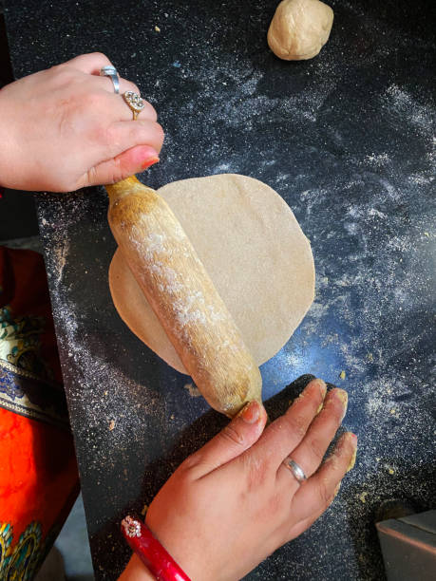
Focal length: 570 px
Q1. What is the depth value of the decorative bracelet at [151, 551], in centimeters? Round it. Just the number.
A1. 37

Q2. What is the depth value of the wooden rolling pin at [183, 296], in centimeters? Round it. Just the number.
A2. 40

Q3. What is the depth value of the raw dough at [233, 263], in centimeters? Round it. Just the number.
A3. 46

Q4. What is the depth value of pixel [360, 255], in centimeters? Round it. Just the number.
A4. 49

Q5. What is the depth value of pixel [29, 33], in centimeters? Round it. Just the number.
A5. 49

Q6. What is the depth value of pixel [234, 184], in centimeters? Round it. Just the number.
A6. 48

